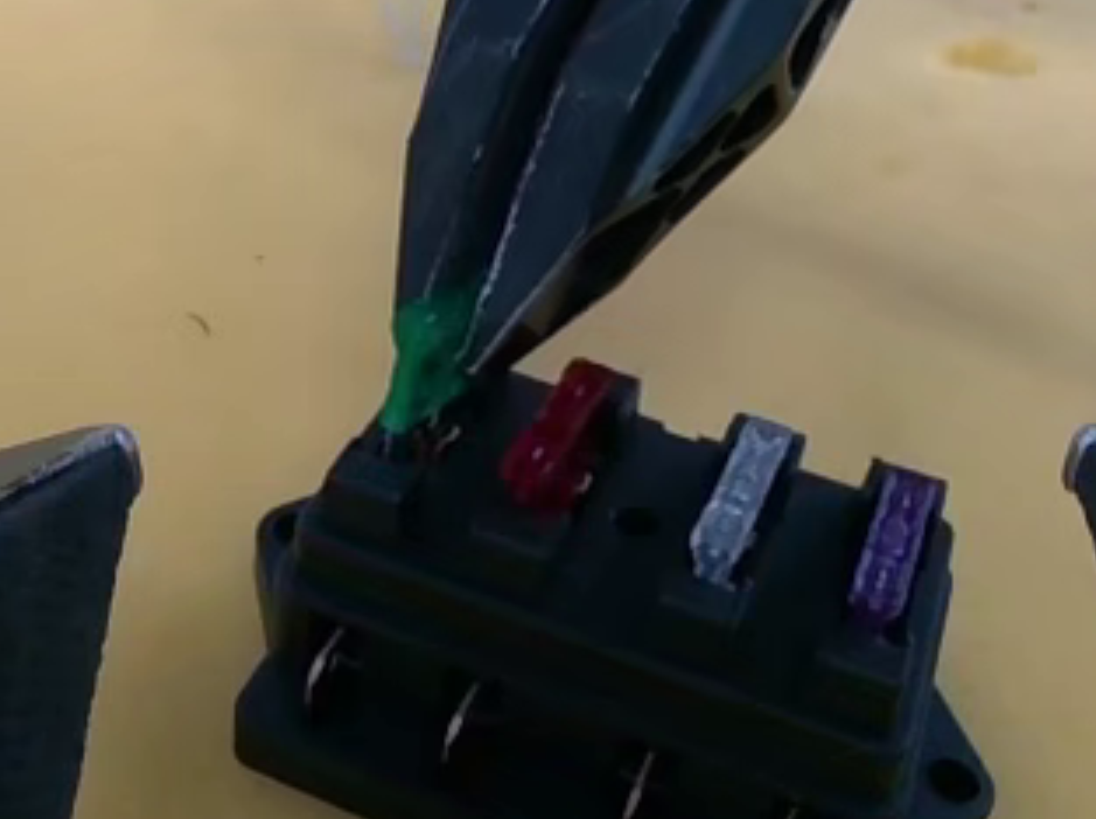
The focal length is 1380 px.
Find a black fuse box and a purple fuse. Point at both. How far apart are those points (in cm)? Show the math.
Black fuse box: pixel (723, 761), depth ~ 12.5 cm
Purple fuse: pixel (908, 498), depth ~ 13.1 cm
Difference in the image plane ~ 3.0 cm
Depth difference = 13.1 - 12.5 = 0.6 cm
Straight-line distance = sqrt(difference in the image plane**2 + depth difference**2) = sqrt(3.0**2 + 0.6**2) = 3.1 cm
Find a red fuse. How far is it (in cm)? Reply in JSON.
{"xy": [551, 456], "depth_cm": 13.1}
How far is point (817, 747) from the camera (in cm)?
12.1
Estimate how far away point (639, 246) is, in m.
0.13
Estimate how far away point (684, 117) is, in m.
0.12
